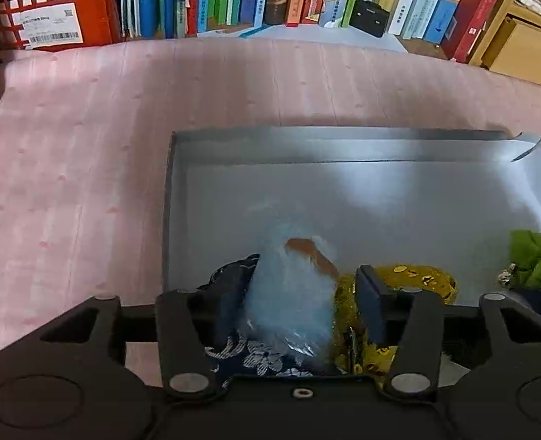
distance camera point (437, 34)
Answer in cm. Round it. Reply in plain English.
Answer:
The camera is separated from point (437, 34) by 36 cm.
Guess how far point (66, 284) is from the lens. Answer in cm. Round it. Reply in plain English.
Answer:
From the lens, point (66, 284) is about 20 cm away.
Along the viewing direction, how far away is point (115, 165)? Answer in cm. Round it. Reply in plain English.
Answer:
Point (115, 165) is at a depth of 24 cm.
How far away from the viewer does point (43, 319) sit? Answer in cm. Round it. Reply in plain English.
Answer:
From the look of it, point (43, 319) is 18 cm from the camera.
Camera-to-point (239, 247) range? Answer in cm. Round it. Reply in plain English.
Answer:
The photo places point (239, 247) at a depth of 22 cm.
